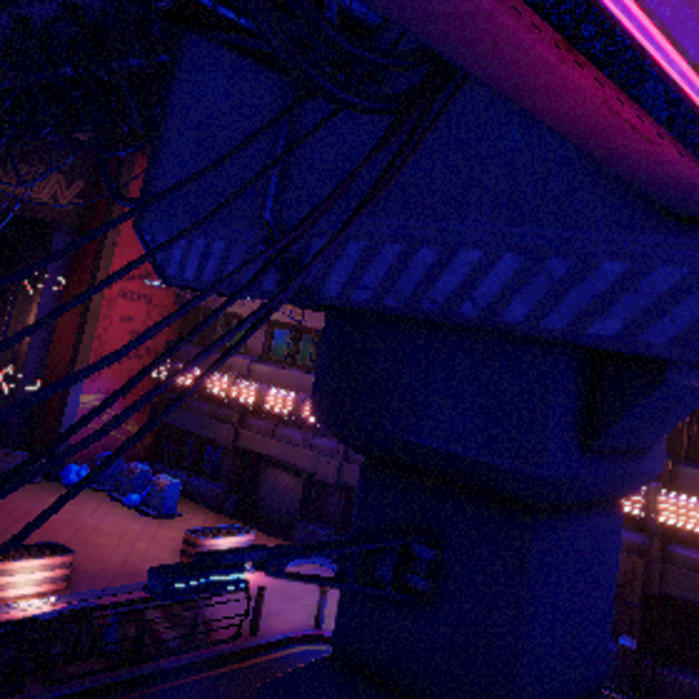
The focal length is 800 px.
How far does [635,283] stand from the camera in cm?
594

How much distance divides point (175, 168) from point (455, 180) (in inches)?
236

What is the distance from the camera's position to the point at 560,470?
23.5 feet

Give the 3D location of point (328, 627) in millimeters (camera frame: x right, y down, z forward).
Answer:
(-494, 6521, 21665)

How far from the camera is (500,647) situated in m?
7.60

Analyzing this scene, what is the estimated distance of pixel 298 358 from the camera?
1182 inches

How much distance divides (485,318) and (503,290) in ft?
1.40

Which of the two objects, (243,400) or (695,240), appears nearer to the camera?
(695,240)

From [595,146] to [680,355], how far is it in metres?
2.70

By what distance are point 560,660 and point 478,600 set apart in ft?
3.65

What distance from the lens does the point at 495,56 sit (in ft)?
9.75

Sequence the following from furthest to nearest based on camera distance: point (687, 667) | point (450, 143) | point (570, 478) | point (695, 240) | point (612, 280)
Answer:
point (687, 667) → point (570, 478) → point (450, 143) → point (612, 280) → point (695, 240)

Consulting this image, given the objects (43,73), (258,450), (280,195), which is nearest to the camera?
(280,195)

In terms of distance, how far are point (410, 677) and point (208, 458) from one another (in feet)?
82.1

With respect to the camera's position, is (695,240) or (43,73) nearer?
(695,240)

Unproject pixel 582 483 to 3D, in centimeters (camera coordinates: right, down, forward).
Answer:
(213, 113, 768)

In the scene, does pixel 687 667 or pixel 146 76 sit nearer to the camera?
pixel 146 76

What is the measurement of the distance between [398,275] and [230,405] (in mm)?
23711

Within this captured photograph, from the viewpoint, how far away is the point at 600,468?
7.83 metres

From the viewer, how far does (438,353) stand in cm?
772

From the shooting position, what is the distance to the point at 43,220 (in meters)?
31.9

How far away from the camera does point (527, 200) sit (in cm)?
624

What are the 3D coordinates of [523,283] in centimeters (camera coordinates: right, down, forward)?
(144, -58, 661)
